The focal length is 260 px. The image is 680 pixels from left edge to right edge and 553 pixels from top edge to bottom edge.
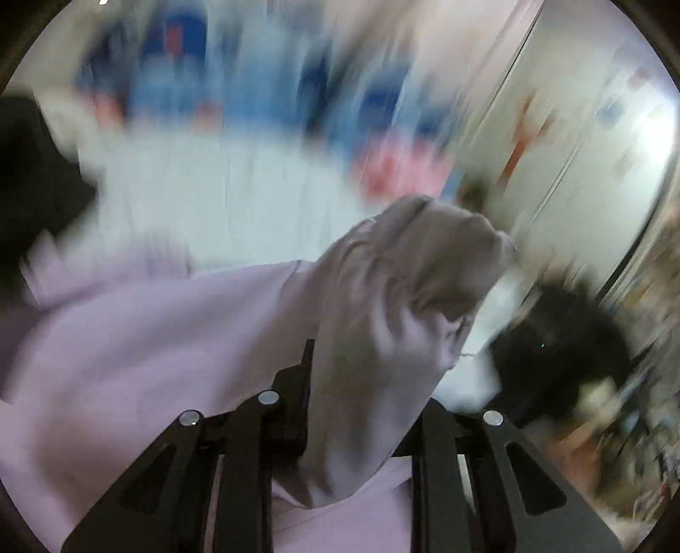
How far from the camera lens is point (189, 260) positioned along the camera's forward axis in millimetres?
348

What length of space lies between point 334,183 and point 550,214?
1.298 metres

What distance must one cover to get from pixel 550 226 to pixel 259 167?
1517 millimetres

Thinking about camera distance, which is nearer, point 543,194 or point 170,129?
point 170,129

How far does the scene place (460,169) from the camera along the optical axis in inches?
57.41

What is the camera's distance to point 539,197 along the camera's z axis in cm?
114.0

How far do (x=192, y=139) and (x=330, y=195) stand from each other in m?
0.444

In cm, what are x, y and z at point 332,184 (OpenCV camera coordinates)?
(-2.5, -28.4, 70.3)

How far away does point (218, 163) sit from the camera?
543 mm

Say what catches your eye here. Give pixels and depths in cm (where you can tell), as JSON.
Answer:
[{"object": "black garment", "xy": [560, 335]}, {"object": "lilac jacket", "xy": [399, 306]}, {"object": "white striped bed sheet", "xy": [221, 182], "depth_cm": 50.2}, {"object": "blue patterned cloth", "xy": [238, 72], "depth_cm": 55.1}]

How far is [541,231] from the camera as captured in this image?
1.176m

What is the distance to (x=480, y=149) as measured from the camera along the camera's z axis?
1.328 m

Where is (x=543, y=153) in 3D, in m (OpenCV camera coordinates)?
(1.192, -0.774, 1.044)

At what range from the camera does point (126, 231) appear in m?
0.319

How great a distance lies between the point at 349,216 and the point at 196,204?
1.183ft

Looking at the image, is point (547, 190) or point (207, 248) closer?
point (207, 248)

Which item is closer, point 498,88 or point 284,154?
point 284,154

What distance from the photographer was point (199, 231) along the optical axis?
397 millimetres
